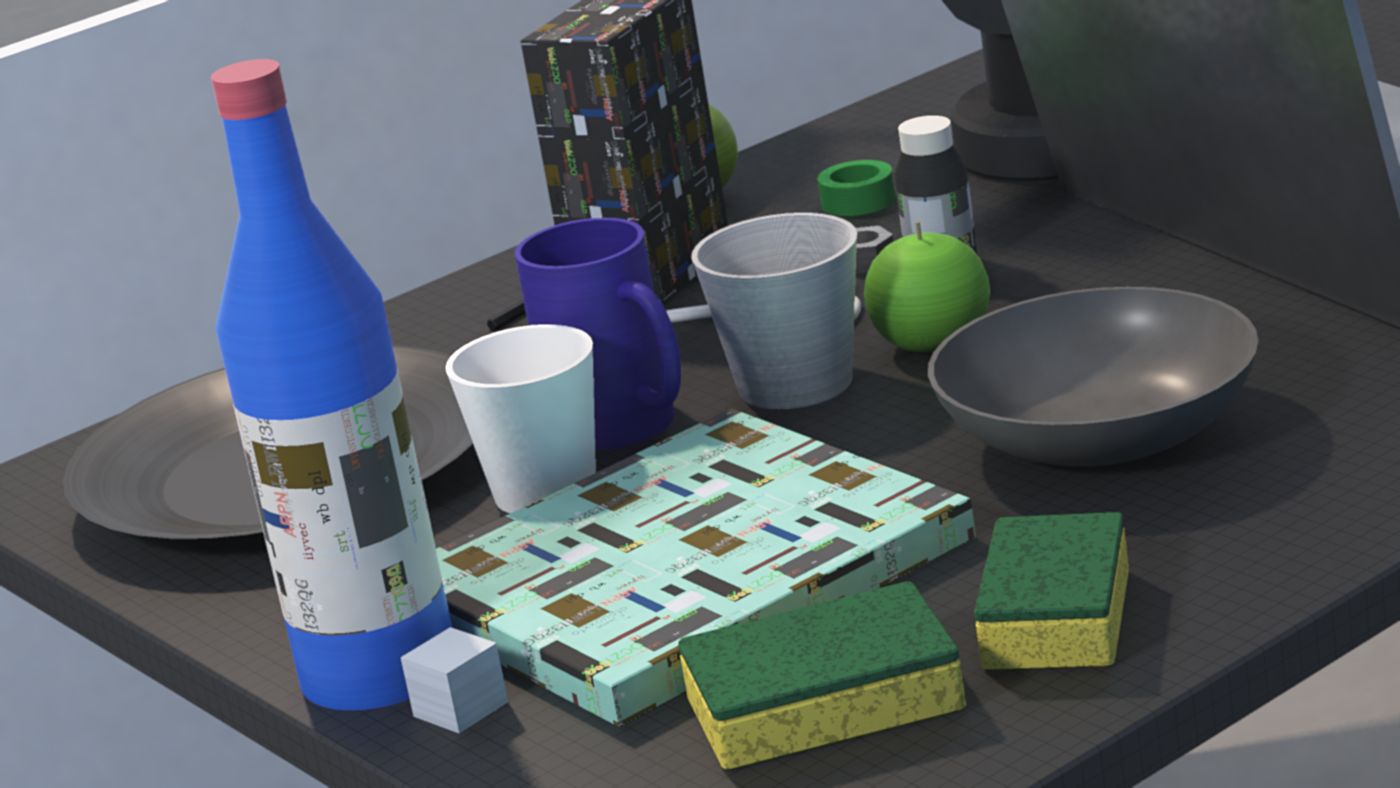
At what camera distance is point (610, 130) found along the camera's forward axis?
1.760m

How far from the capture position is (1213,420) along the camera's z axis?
150.9 cm

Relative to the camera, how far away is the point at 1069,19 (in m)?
1.754

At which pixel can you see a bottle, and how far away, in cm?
(321, 419), 135.3 cm

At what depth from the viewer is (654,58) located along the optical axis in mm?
1782

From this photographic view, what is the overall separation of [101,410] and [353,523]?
75.6 cm

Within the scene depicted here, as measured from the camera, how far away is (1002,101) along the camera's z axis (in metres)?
1.919

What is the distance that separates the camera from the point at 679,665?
1.374 metres

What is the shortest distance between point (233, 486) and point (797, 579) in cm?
38.5

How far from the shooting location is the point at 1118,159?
5.883 feet

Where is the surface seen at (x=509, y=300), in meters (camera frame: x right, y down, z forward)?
(-0.116, -0.057, 1.855)

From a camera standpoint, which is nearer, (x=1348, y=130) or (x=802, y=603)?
(x=802, y=603)

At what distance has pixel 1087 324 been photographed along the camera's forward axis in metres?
1.616

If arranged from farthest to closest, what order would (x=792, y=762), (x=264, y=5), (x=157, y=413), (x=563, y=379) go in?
(x=264, y=5) > (x=157, y=413) > (x=563, y=379) > (x=792, y=762)

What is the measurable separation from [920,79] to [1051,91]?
0.996ft

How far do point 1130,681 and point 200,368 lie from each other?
97.3 centimetres

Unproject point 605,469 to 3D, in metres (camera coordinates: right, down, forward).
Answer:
(-0.049, 0.039, 1.560)
